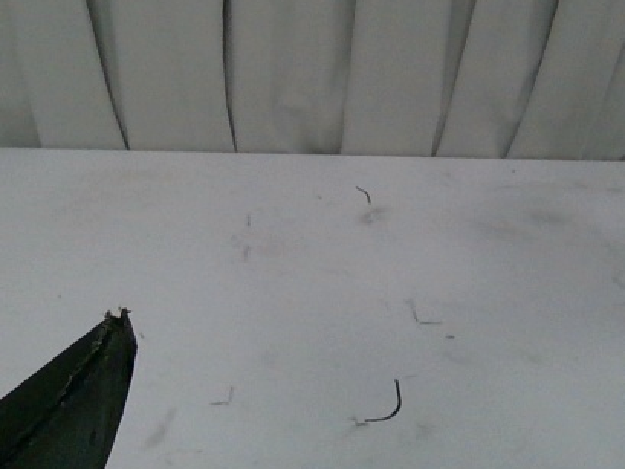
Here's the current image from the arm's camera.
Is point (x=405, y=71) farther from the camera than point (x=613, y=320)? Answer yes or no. Yes.
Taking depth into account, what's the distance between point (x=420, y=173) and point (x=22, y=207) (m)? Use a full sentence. Point (x=420, y=173) and point (x=22, y=207) sit about 0.412 metres from each other.
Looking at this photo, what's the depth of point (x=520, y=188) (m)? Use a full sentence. In camera coordinates, point (x=520, y=188) has a depth of 0.650 metres.
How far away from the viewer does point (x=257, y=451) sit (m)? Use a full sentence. Looking through the camera, point (x=257, y=451) is about 0.379 metres away.
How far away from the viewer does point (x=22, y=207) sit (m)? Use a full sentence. Point (x=22, y=207) has a depth from the camera of 0.594 metres.
